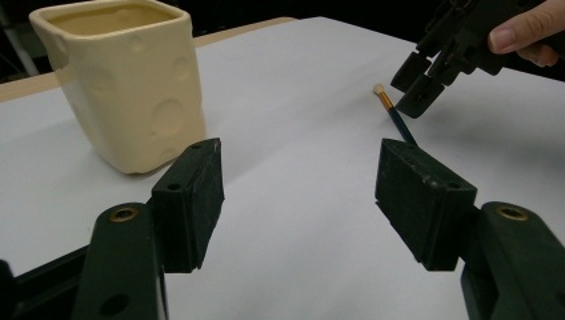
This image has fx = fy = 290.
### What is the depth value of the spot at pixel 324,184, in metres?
approx. 0.234 m

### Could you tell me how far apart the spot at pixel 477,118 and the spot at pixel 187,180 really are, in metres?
approx. 0.354 m

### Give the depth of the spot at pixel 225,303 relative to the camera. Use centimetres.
approx. 15.9 cm

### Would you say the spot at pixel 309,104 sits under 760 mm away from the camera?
yes

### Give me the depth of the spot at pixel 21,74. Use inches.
approx. 60.0 in

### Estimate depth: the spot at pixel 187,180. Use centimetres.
approx. 7.8 cm

